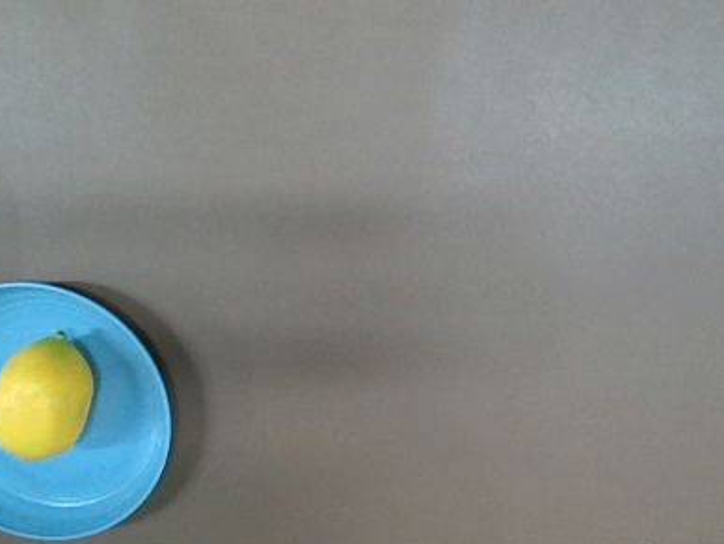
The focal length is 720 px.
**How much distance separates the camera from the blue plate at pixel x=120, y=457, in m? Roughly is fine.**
around 0.56 metres

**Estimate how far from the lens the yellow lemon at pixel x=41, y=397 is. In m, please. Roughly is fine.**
around 0.51 metres

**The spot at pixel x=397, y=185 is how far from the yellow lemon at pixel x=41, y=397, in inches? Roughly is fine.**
around 11 inches

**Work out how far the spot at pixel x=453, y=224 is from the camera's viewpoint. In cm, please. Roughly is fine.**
around 51 centimetres

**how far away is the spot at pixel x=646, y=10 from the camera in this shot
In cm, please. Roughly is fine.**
around 46 centimetres

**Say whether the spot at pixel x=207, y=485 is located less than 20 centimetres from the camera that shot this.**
no

